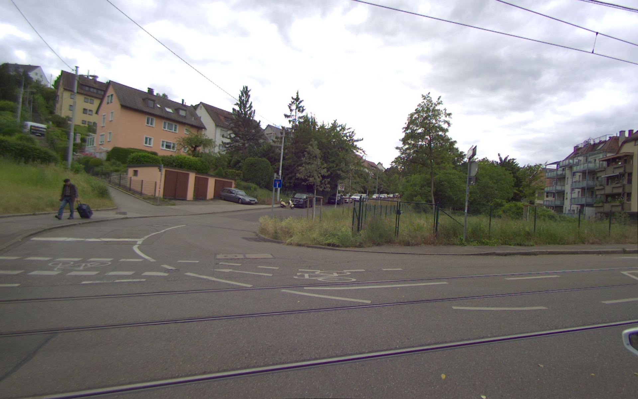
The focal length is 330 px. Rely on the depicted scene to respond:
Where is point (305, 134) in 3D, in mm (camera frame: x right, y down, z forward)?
(-2222, -9160, 46367)

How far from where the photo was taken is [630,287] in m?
6.36

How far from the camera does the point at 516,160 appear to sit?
75867mm

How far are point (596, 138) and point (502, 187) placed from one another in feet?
62.8

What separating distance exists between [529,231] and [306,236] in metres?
10.0

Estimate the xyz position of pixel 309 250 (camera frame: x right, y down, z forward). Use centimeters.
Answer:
(-38, 144, 1003)

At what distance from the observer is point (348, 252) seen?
10.0 meters

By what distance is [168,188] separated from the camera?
1198 inches

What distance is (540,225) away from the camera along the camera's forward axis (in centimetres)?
1488

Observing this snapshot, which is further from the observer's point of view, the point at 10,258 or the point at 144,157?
the point at 144,157

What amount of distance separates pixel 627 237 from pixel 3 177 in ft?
114

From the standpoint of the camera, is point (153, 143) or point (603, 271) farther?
point (153, 143)

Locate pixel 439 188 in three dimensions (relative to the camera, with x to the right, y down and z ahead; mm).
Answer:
(21633, -2437, 59889)

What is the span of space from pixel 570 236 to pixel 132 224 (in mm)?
19629

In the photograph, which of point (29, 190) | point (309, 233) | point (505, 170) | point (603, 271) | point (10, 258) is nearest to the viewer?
point (10, 258)

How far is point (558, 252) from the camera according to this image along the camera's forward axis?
11794 mm

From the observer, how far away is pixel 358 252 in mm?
9965

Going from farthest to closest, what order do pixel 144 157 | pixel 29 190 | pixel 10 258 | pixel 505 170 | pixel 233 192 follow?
pixel 505 170, pixel 144 157, pixel 233 192, pixel 29 190, pixel 10 258

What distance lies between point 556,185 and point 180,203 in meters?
74.3

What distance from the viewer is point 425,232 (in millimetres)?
12773

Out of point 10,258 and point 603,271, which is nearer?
point 10,258

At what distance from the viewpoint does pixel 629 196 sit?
50773 millimetres

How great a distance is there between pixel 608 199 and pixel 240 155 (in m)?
59.6
